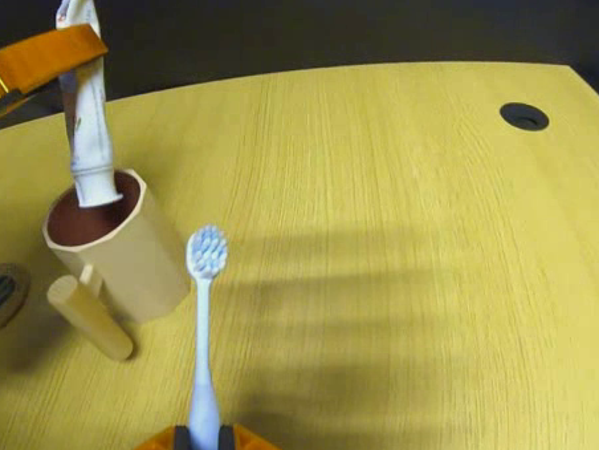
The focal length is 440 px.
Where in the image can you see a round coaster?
(7, 313)

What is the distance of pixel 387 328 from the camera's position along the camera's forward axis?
0.26m

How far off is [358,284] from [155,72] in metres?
0.43

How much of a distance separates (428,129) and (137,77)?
388 mm

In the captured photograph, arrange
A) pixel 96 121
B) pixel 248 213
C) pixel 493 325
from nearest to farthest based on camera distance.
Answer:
pixel 96 121 → pixel 493 325 → pixel 248 213

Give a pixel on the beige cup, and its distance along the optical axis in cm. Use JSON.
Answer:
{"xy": [134, 266], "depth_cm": 25.2}

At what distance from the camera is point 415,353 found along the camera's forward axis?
9.56 inches

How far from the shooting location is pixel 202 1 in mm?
418

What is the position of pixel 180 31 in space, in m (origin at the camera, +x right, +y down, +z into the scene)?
(-0.130, -0.270, 0.455)

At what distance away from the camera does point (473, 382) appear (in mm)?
223

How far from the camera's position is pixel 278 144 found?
41.4 cm

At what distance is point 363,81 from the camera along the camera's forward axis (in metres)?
0.48

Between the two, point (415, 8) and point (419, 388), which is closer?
point (419, 388)

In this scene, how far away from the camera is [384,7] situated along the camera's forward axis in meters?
0.43

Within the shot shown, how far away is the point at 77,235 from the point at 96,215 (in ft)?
0.07

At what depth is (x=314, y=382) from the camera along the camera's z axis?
0.24 metres

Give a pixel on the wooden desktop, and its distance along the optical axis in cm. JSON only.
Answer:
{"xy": [437, 284], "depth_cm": 27.5}

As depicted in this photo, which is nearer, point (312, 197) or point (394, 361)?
point (394, 361)

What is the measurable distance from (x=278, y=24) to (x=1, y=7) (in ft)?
1.13

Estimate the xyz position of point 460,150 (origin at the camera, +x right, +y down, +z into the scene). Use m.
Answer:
(0.150, -0.076, 0.367)

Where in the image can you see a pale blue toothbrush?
[204,351]
